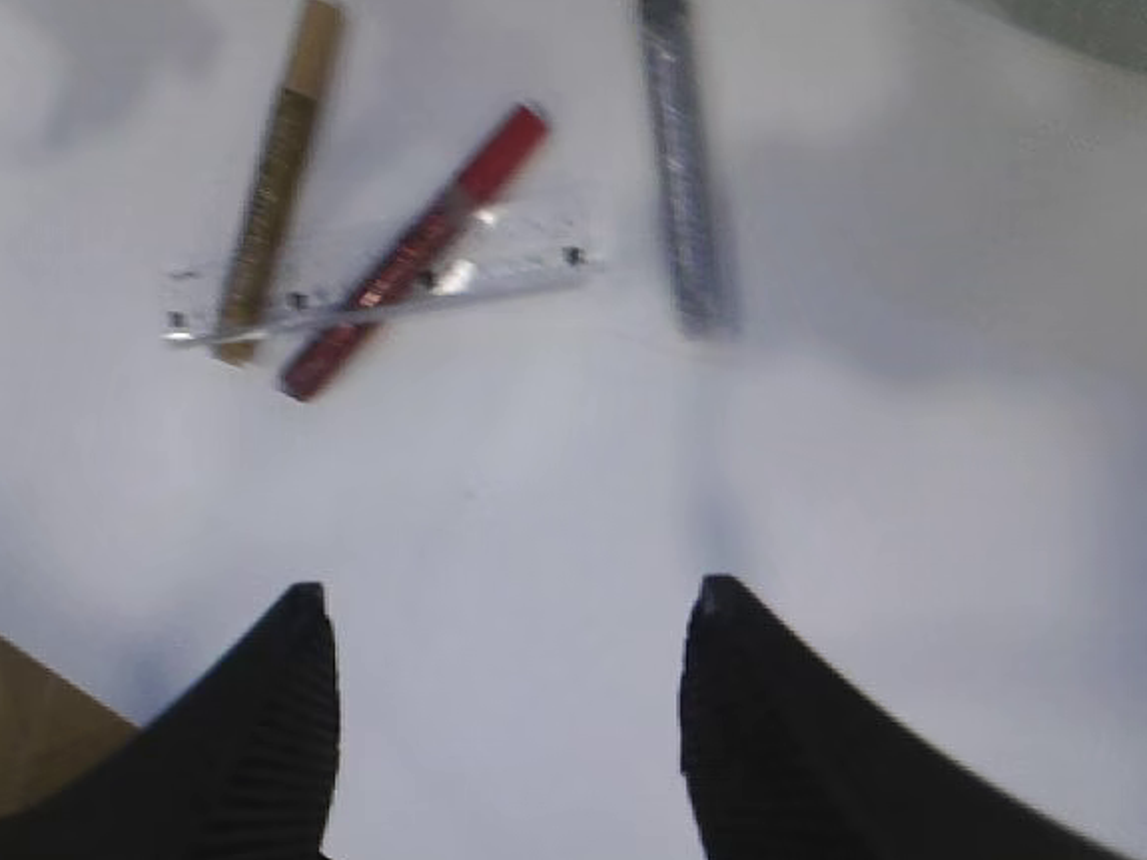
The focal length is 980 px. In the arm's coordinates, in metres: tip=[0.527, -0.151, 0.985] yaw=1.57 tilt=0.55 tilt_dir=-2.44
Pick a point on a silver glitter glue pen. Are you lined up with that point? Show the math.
Silver glitter glue pen: at (701, 294)
Where the gripper would land: (720, 474)
Offset right in the picture ≈ -0.005 m
Offset up in the picture ≈ 0.055 m
Picture right, in the arm's axes = (cos(yaw), sin(yaw)) = (cos(1.57), sin(1.57)) = (0.001, 1.000)
Picture up, in the arm's axes = (-sin(yaw), cos(yaw)) = (-1.000, 0.001)
Move = offset right · picture right + offset up · picture up = -0.005 · (0.001, 1.000) + 0.055 · (-1.000, 0.001) = (-0.055, -0.005) m
Target = tip + move = (0.527, -0.151) + (-0.055, -0.005) = (0.472, -0.156) m
Length of the move = √((-0.055)² + (-0.005)²) = 0.055 m
Lined up (within 0.02 m)? 0.055 ≥ 0.02, so no
